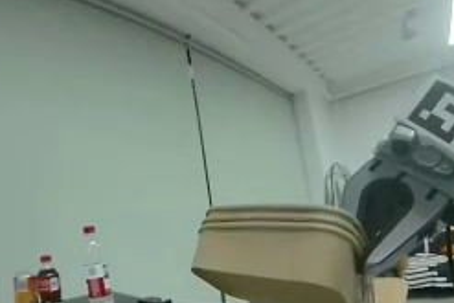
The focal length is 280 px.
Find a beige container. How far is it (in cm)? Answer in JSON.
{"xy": [269, 256], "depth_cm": 22.0}
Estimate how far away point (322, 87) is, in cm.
350.0
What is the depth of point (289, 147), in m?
2.91
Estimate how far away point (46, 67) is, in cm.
115.5
